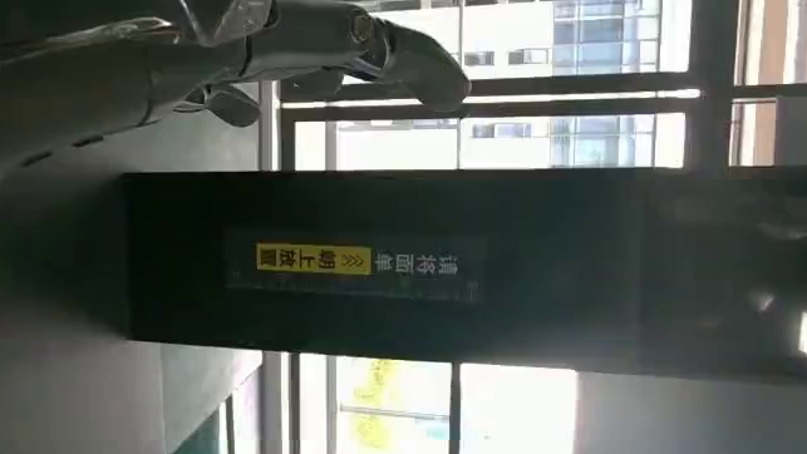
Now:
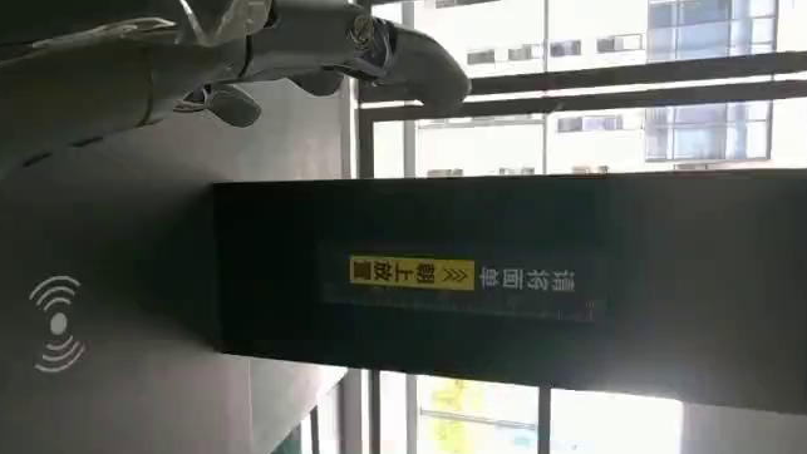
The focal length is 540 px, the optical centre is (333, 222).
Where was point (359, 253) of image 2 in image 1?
[266, 241]
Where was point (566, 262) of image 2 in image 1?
[452, 248]
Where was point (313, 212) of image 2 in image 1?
[222, 202]
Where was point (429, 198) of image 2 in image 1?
[335, 188]
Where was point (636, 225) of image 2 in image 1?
[510, 215]
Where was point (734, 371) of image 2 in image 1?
[587, 342]
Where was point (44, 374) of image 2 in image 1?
out of view
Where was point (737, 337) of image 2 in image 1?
[589, 312]
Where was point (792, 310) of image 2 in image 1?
[631, 288]
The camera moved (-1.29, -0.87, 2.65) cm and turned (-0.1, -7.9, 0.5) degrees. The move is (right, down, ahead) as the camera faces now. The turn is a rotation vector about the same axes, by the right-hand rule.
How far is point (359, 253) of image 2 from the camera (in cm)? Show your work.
In image 1: (266, 241)
Lens distortion: small
Without the rotation = (266, 241) rotated by (0.1, 7.9, -0.5) degrees = (341, 240)
Parallax in x = 341 - 359 = -18 px
Pixels from centre = 341 - 333 = 8 px
Depth = (focal length × move right - pixels from centre × move ahead) / parallax = (540 × (-1.29) - 8 × 2.65) / (-18) = (-696.6 - 21.2) / (-18) = -717.8 / (-18) = 39.9 cm
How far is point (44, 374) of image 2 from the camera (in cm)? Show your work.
In image 1: out of view, so can't triangulate
Depth by eye ≈ 30.4 cm
